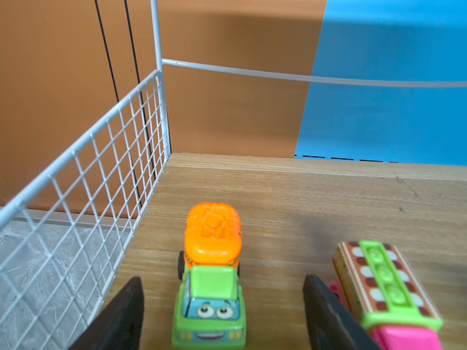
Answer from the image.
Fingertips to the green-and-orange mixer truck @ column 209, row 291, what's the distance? Estimated at 0.006 metres.
